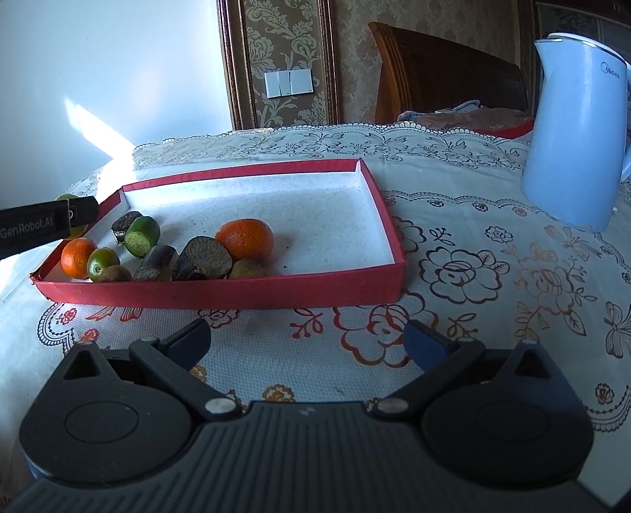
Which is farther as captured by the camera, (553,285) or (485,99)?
(485,99)

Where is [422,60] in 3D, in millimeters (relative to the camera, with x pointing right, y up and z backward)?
(525, 852, -1052)

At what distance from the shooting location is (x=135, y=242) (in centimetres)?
24.1

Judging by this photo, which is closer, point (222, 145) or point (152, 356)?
point (152, 356)

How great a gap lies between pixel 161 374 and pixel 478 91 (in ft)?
6.21

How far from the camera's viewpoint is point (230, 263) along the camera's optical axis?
0.19 meters

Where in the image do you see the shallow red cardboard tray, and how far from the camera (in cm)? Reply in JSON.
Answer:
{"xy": [221, 294], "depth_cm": 17.9}

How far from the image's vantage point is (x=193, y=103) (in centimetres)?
80.9

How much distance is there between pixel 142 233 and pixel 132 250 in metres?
0.02

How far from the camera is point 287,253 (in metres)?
0.24

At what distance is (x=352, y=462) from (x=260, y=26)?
1020 mm

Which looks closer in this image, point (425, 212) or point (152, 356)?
point (152, 356)

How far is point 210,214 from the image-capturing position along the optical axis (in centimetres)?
30.6

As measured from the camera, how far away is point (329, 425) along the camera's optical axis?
5.1 cm

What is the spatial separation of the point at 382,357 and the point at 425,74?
1344mm

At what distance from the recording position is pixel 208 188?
1.097 ft

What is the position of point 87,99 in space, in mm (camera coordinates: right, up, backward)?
(-672, 460, -622)

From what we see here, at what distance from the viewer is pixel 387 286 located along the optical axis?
0.18 metres
